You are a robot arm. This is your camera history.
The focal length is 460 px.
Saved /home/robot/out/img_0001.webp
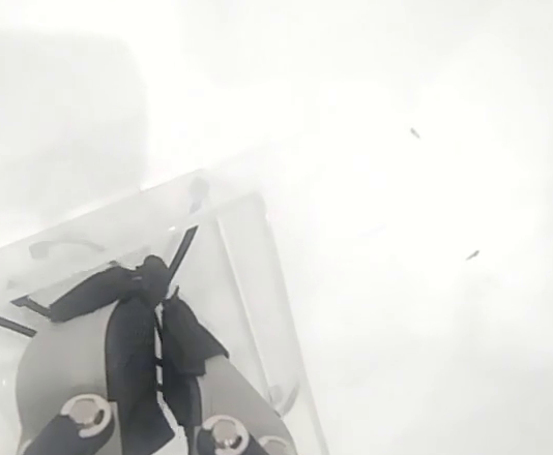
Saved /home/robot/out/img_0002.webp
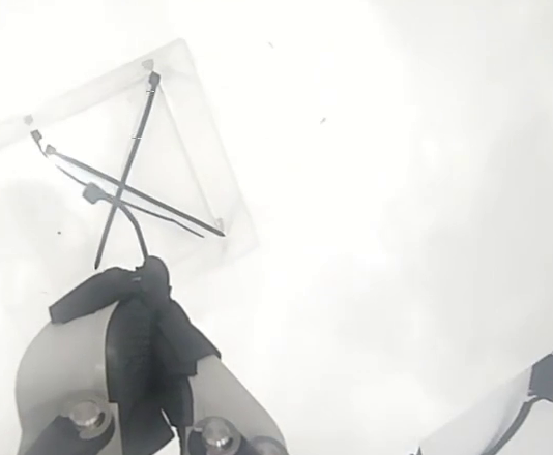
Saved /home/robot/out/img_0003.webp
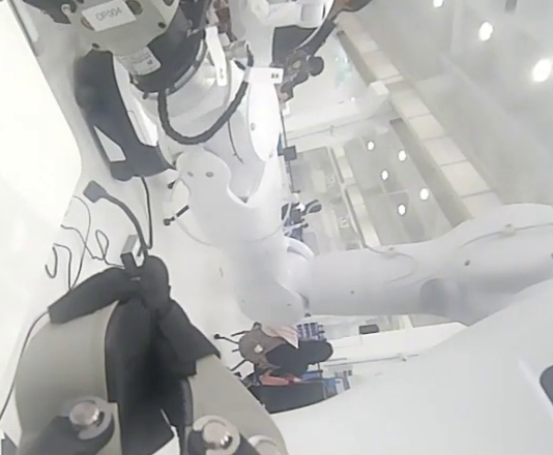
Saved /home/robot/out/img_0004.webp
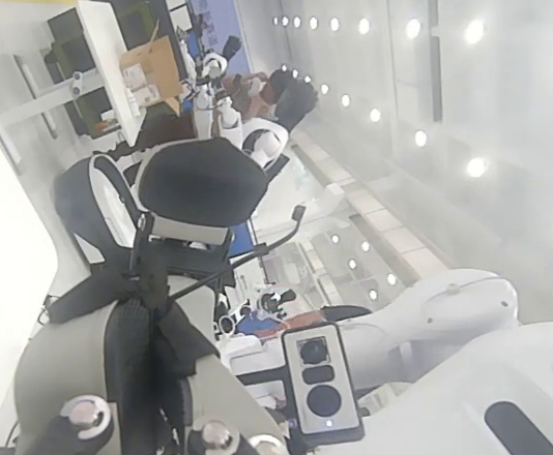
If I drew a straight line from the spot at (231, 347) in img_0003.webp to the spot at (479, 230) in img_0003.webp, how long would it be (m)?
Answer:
Best guess: 3.919 metres.
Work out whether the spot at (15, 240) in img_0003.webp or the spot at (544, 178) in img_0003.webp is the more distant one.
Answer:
The spot at (544, 178) in img_0003.webp is more distant.
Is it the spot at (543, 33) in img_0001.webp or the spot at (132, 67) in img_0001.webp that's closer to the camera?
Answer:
Going with the spot at (132, 67) in img_0001.webp.
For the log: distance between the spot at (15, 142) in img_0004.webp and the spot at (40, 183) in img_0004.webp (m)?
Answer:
0.236 metres or so.
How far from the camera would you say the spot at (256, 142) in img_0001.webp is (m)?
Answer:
Somewhere near 0.135 metres.
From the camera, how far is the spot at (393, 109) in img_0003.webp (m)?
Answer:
I'd say 6.732 metres.
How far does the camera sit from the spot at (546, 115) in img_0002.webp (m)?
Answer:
I'd say 0.346 metres.
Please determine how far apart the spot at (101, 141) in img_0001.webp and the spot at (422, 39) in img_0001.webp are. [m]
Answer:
Estimated: 0.088 metres.
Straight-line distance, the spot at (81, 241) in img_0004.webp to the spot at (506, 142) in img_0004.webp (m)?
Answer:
approx 4.580 metres
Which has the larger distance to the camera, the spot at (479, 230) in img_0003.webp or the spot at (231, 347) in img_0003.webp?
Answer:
the spot at (231, 347) in img_0003.webp
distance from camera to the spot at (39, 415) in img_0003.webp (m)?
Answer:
Looks like 0.089 metres.
